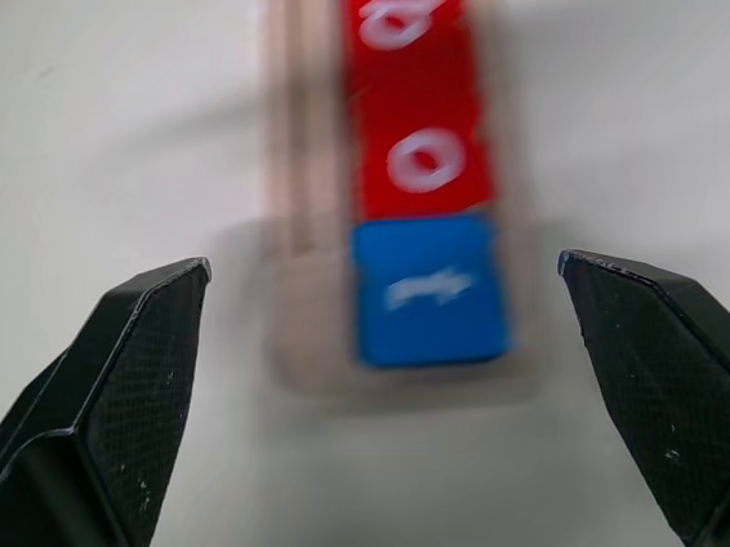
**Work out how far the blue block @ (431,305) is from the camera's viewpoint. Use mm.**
106 millimetres

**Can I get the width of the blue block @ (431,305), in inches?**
1.2 inches

